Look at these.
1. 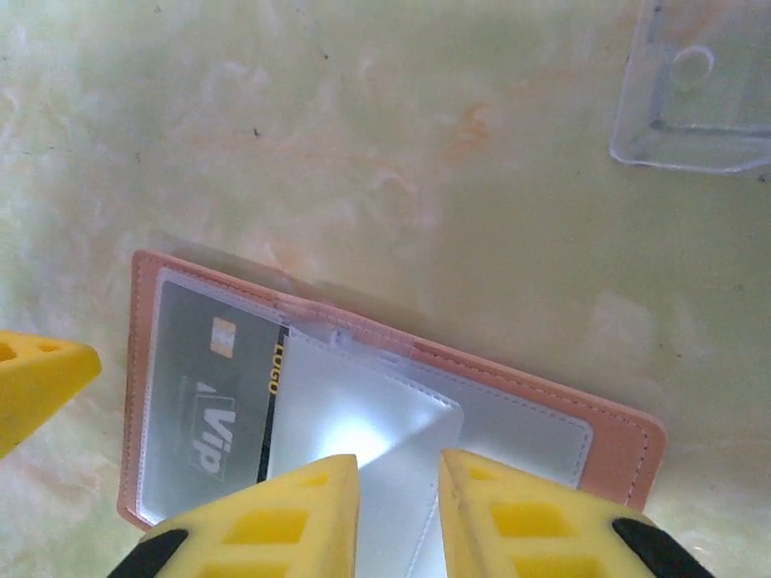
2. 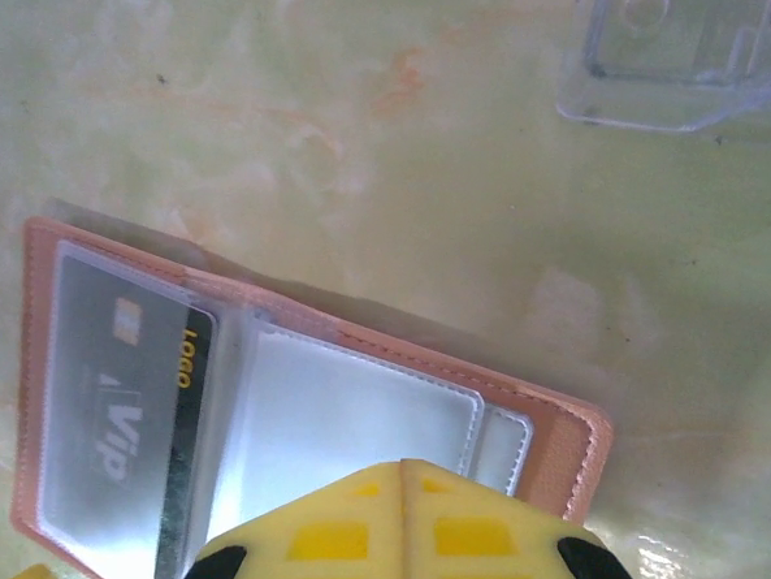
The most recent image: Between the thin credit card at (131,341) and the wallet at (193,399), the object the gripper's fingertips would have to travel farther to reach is the thin credit card.
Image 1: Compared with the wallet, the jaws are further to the right in the image.
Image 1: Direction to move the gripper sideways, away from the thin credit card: right.
